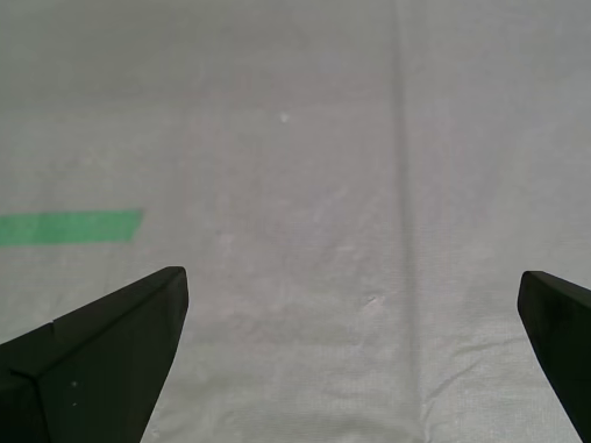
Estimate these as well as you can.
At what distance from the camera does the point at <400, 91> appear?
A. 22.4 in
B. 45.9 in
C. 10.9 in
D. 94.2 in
C. 10.9 in
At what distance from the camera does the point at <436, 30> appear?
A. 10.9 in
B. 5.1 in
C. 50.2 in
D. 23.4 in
A. 10.9 in
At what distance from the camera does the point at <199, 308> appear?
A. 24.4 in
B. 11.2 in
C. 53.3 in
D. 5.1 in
B. 11.2 in
